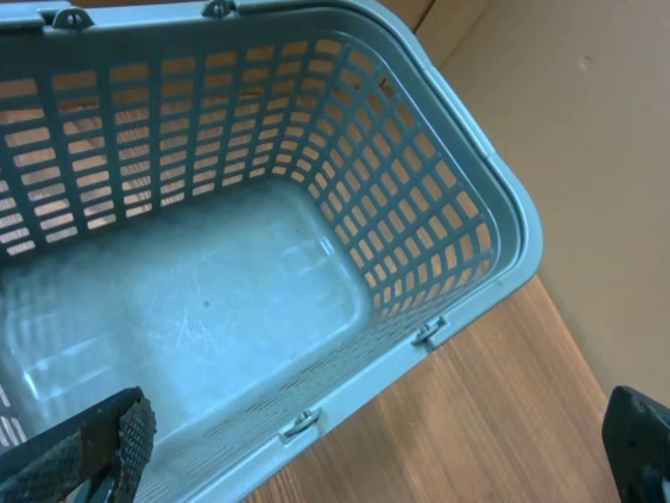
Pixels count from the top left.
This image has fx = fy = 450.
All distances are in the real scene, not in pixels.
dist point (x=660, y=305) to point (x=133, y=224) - 0.691 metres
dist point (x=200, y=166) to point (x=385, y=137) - 0.196 metres
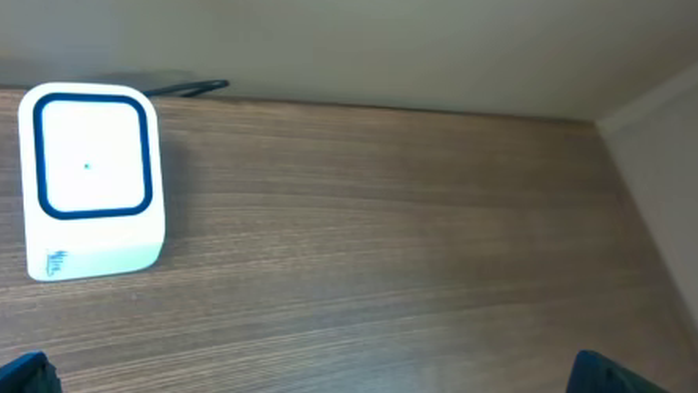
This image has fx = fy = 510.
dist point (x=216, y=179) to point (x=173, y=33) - 0.131 metres
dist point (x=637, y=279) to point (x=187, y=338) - 0.613 metres
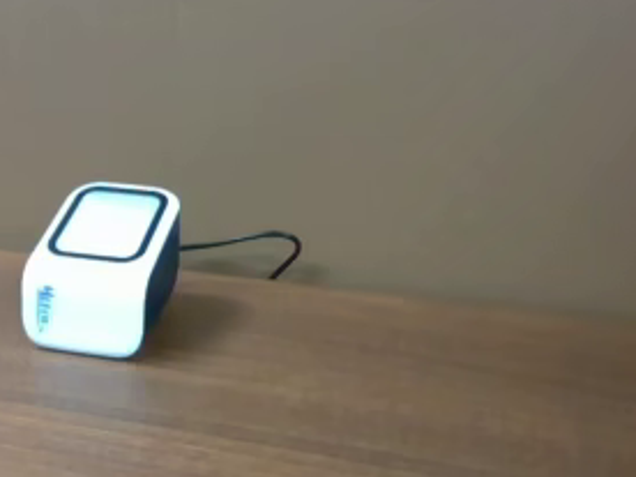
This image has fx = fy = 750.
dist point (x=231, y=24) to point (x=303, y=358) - 0.270 metres
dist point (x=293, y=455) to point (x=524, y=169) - 0.310 metres
